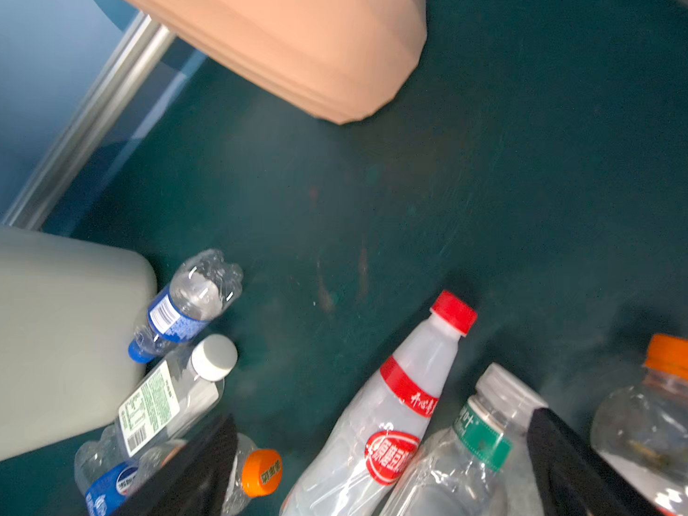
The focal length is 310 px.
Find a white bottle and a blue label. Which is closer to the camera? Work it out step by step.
White bottle: at (339, 490), depth ≈ 21.4 cm
Blue label: at (171, 323), depth ≈ 31.4 cm
Comparison: 21.4 < 31.4
Answer: white bottle
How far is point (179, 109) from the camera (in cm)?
45.9
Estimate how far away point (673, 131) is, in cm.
20.3
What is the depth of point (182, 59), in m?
0.44
